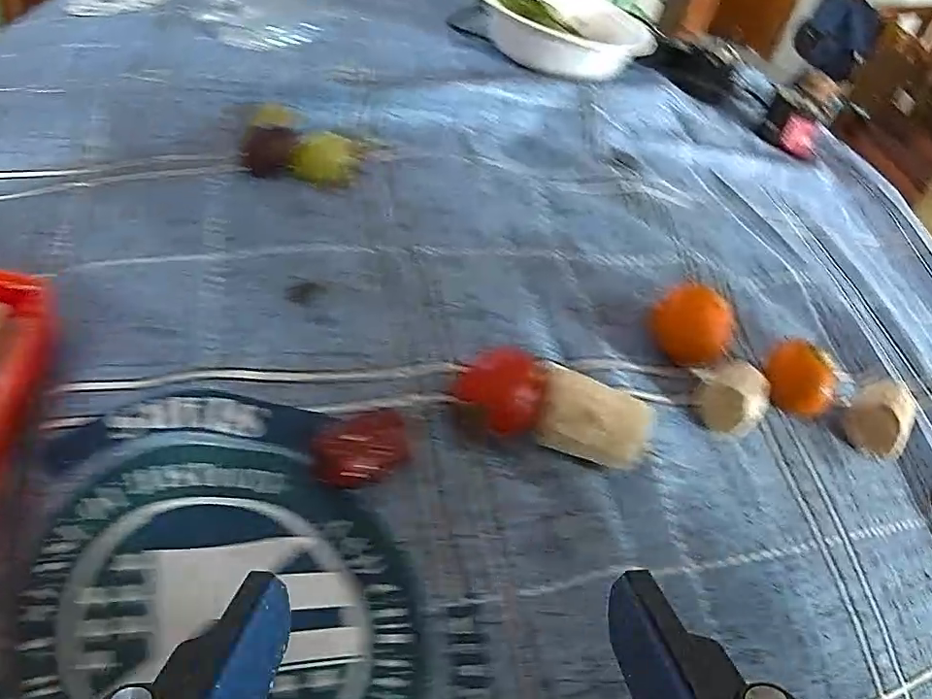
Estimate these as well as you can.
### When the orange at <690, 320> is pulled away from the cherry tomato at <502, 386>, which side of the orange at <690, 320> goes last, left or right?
Left

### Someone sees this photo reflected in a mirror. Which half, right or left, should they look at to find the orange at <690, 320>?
Left

